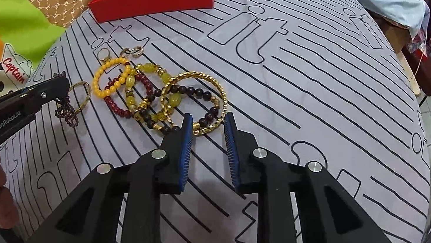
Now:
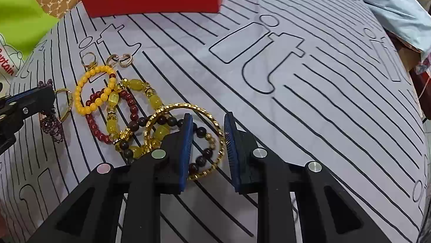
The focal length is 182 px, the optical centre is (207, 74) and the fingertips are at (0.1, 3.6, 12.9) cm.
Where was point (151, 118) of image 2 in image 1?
[164, 89]
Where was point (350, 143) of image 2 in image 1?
[336, 97]
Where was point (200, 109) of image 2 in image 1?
[205, 76]
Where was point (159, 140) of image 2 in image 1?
[173, 106]
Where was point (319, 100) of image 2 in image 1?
[304, 65]
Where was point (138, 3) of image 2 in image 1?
[142, 6]
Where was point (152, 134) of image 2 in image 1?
[166, 103]
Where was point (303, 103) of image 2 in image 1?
[290, 68]
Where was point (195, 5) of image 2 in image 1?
[192, 3]
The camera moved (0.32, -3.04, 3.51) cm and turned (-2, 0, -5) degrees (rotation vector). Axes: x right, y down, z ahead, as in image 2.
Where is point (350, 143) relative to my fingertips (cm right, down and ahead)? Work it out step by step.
Match in image 1: (336, 97)
Lens distortion: too large to triangulate
Estimated depth ≈ 11.3 cm
Right of the camera ≈ 12.4 cm
Down from the camera ≈ 5.9 cm
Offset = (right, down, depth) − fingertips = (12.4, 5.9, 11.3) − (0.1, 3.6, 12.9) = (12.3, 2.3, -1.6) cm
Would closing now pinch that exact spot? no
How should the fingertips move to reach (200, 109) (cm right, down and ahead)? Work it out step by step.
Match in image 1: (205, 76)
Lens distortion: small
Corrected for the turn = (205, 76) rotated by (2, 0, 5) degrees = (205, 69)
Disparity in y = 69 − 109 = -40 px
Pixels from centre = 69 − 74 = -5 px
Depth = (focal length × move down − pixels from centre × move ahead) ÷ disparity = (182 × (-3.04) − (-5) × 3.51) ÷ (-40) = (-553.28 − (-17.55)) ÷ (-40) = -535.73 ÷ (-40) = 13.4 cm
Right of the camera = (x − centre x) × depth ÷ focal length = (200 − 207) × 13.4 ÷ 182 = -0.5 cm
Down from the camera = (y − centre y) × depth ÷ focal length = (109 − 74) × 13.4 ÷ 182 = 2.6 cm
Offset = (right, down, depth) − fingertips = (-0.5, 2.6, 13.4) − (0.1, 3.6, 12.9) = (-0.6, -1.0, 0.5) cm
Would closing now pinch that exact spot? maybe
